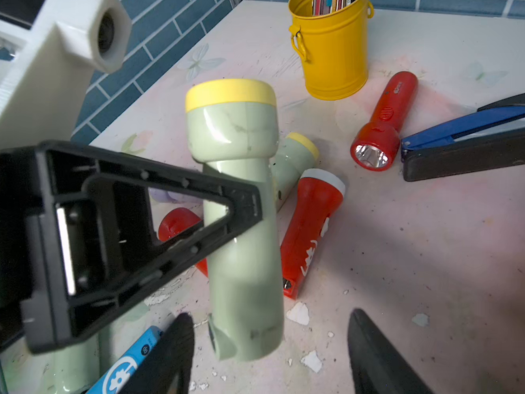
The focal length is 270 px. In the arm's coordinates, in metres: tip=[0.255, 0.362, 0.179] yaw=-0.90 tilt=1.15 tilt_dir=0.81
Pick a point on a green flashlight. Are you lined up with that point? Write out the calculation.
Green flashlight: at (234, 137)
Spot straight below the gripper: (324, 364)
Offset right in the picture ≈ -0.005 m
Offset up in the picture ≈ 0.060 m
Picture right, in the arm's axes = (cos(yaw), sin(yaw)) = (cos(-0.90), sin(-0.90)) = (0.622, -0.783)
Picture up, in the arm's axes = (-sin(yaw), cos(yaw)) = (0.783, 0.622)
Move = offset right × picture right + offset up × picture up = -0.005 × (0.622, -0.783) + 0.060 × (0.783, 0.622) = (0.044, 0.041) m
New position = tip + move = (0.255, 0.362) + (0.044, 0.041) = (0.299, 0.403) m
Distance to move = √(0.044² + 0.041²) = 0.060 m
Lined up (within 0.02 m)? 0.060 ≥ 0.02, so no
